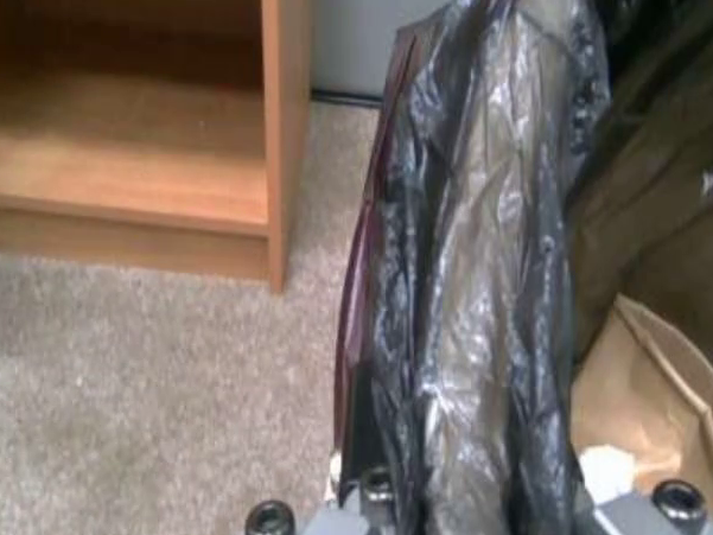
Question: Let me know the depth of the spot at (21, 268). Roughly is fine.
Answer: 0.62 m

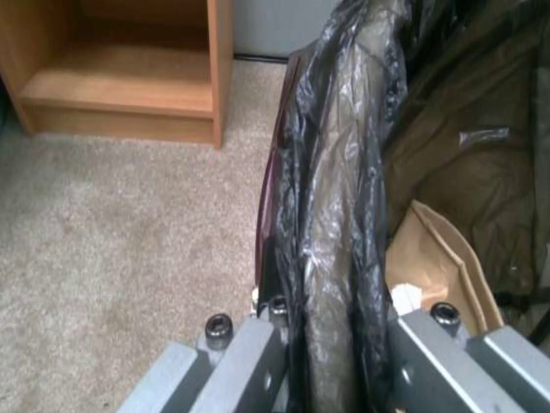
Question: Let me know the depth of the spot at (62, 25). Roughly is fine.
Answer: 0.75 m

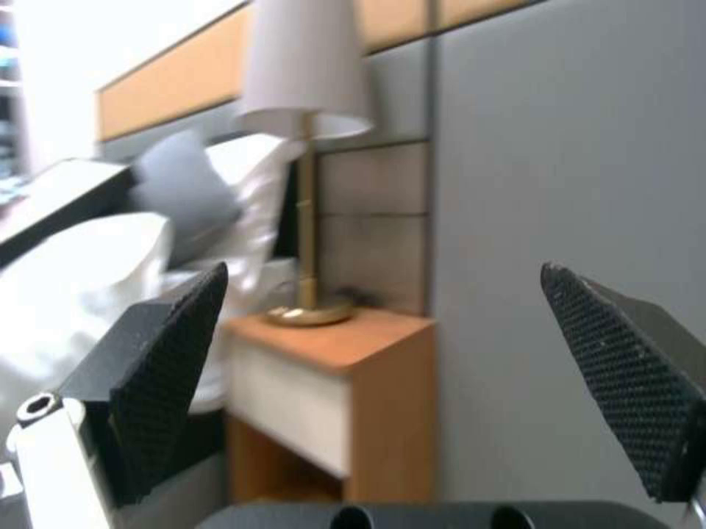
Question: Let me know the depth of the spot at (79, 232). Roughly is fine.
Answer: 0.59 m

